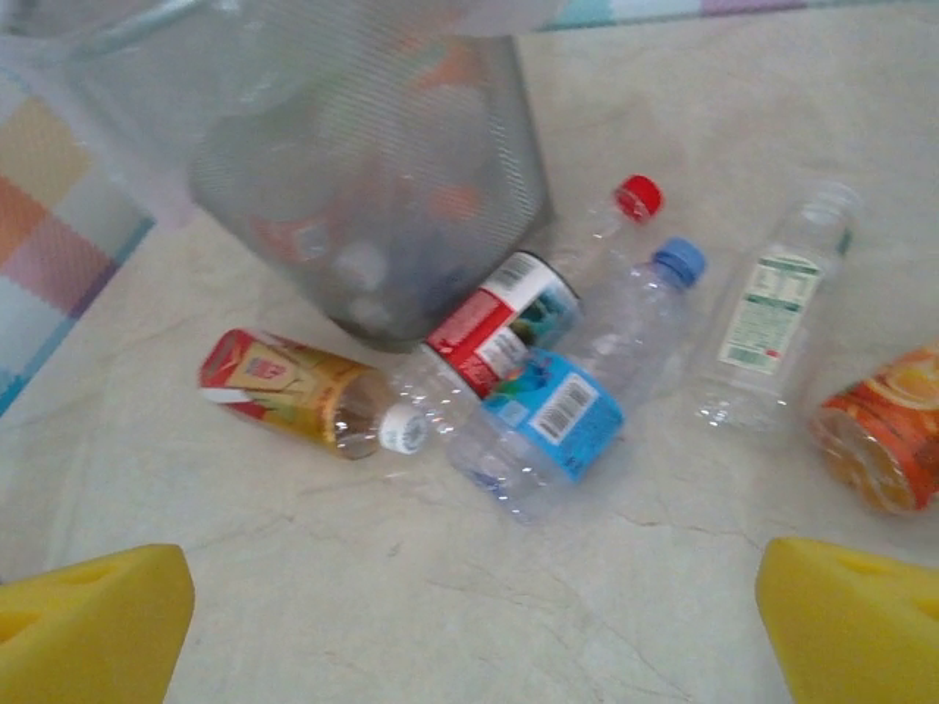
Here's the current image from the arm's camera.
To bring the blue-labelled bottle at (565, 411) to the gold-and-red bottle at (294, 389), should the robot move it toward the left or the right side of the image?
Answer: left
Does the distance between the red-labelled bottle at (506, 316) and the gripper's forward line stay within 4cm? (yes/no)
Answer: No
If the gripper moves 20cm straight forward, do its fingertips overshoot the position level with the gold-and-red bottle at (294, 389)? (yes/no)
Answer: No
